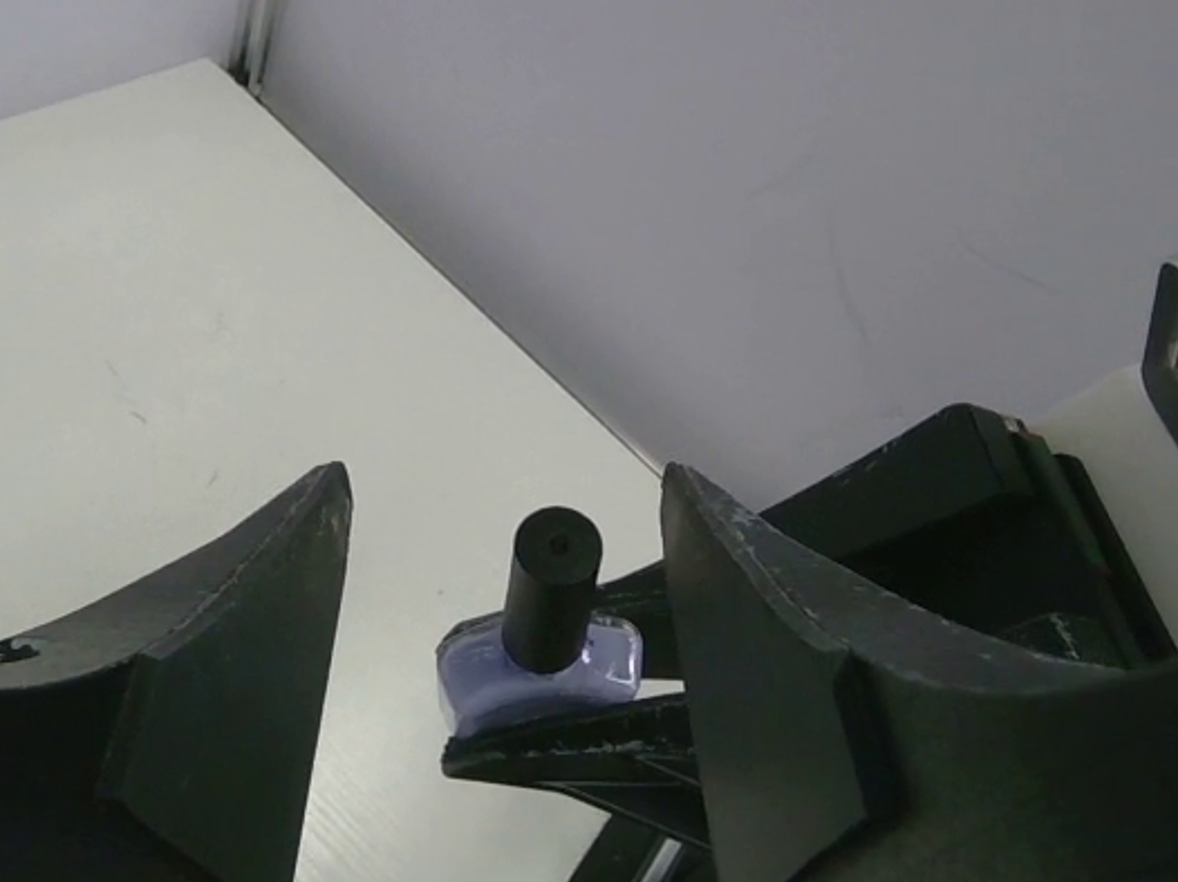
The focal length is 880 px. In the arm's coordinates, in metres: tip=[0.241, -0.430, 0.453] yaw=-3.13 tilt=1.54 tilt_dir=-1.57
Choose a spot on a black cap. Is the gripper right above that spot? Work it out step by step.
Black cap: pixel (558, 540)
Going straight down, the gripper lands at: (229, 872)
Error right in the image ~ 0.009 m
Error up in the image ~ -0.010 m (measured in the arm's xy plane; from this camera angle, the point appears above the landing spot)
Image right, in the arm's axes = (cos(yaw), sin(yaw)) = (cos(-3.13), sin(-3.13)) = (-1.000, -0.012)
Image up, in the arm's axes = (-sin(yaw), cos(yaw)) = (0.012, -1.000)
Move = error right * image right + error up * image up = 0.009 * (-1.000, -0.012) + (-0.010) * (0.012, -1.000) = (-0.009, 0.010) m
Target = tip + move = (0.241, -0.430) + (-0.009, 0.010) = (0.232, -0.420) m
Length of the move = sqrt((-0.009)**2 + 0.010**2) = 0.013 m
Lined up (within 0.02 m)? 0.013 < 0.02, so yes
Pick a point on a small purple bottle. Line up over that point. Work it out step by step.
Small purple bottle: pixel (538, 659)
Going straight down, the gripper lands at: (229, 872)
Error right in the image ~ 0.017 m
Error up in the image ~ -0.019 m (measured in the arm's xy plane; from this camera angle, the point appears above the landing spot)
Image right, in the arm's axes = (cos(yaw), sin(yaw)) = (cos(-3.13), sin(-3.13)) = (-1.000, -0.012)
Image up, in the arm's axes = (-sin(yaw), cos(yaw)) = (0.012, -1.000)
Move = error right * image right + error up * image up = 0.017 * (-1.000, -0.012) + (-0.019) * (0.012, -1.000) = (-0.017, 0.019) m
Target = tip + move = (0.241, -0.430) + (-0.017, 0.019) = (0.224, -0.411) m
Length of the move = sqrt((-0.017)**2 + 0.019**2) = 0.025 m
Lined up already (within 0.02 m)? 0.025 >= 0.02, so no
